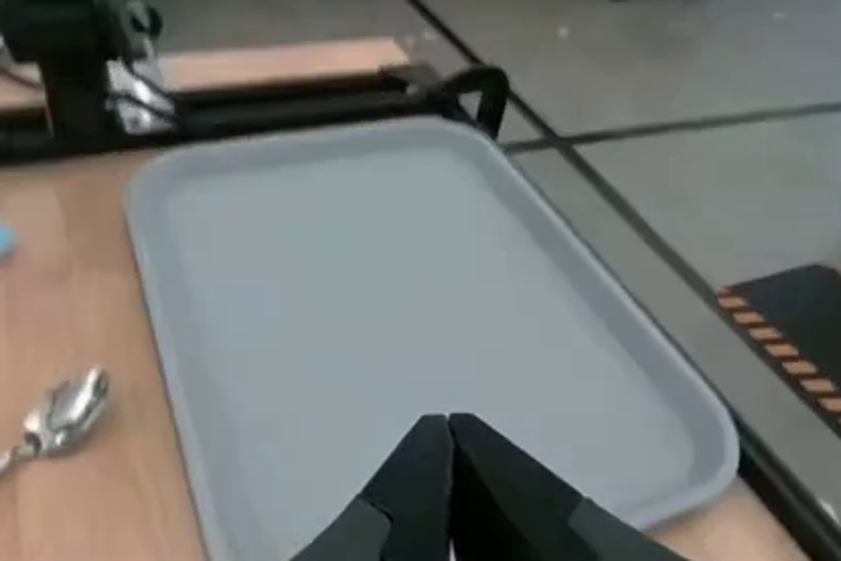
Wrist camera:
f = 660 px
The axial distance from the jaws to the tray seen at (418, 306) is 385 millimeters.
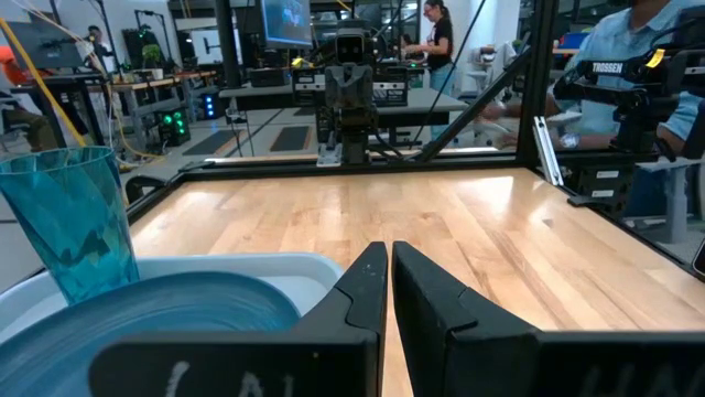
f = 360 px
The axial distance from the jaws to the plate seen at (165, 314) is 192 millimeters.
